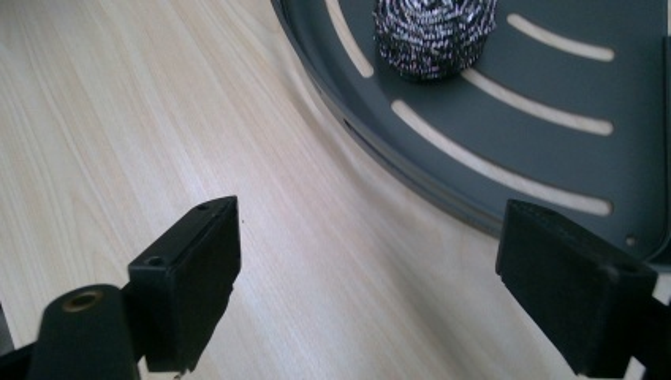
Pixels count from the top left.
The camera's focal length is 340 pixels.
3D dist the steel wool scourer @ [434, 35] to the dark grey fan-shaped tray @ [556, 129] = 8 cm.
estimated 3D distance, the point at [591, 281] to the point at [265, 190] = 16 cm.
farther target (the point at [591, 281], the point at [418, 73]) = The point at [418, 73].
